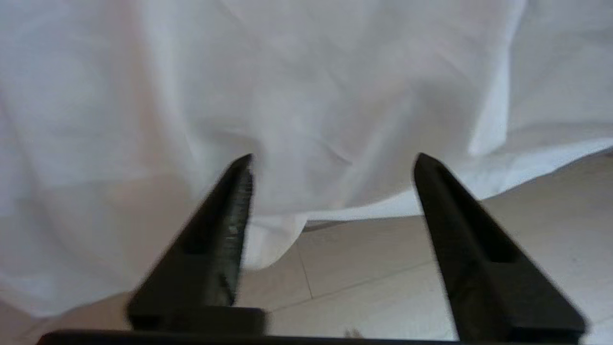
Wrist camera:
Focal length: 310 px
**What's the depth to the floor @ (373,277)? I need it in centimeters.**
about 61.9 centimeters

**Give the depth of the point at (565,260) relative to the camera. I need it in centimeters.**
about 67.7 centimeters

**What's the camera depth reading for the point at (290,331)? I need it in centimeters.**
about 56.0 centimeters

